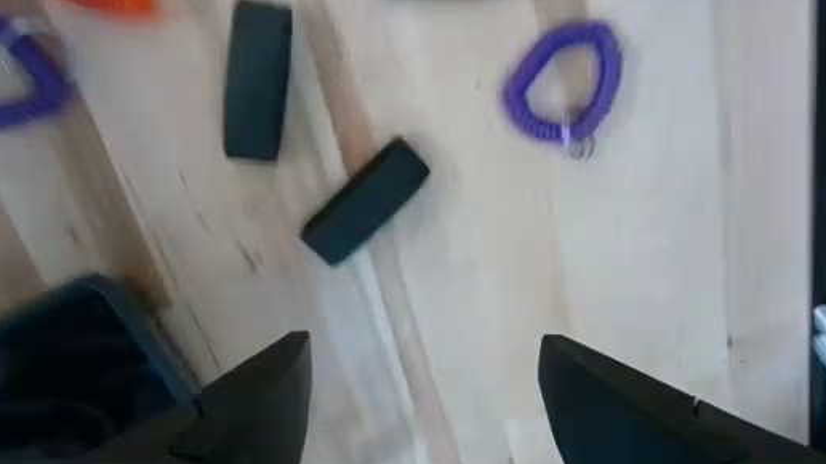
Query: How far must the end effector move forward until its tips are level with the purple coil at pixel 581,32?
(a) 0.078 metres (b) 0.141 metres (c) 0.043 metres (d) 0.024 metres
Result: (b)
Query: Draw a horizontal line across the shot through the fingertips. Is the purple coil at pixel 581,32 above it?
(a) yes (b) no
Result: (a)
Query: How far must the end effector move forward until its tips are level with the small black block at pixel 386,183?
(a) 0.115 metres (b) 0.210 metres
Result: (a)
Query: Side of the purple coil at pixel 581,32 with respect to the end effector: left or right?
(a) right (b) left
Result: (a)
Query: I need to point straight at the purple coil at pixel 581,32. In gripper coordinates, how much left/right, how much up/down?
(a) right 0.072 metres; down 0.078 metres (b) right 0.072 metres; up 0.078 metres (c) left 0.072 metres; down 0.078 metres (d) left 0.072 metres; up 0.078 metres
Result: (b)
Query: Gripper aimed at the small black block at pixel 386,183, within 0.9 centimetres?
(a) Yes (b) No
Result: (b)
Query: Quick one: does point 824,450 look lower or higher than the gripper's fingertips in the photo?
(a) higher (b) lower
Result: (b)
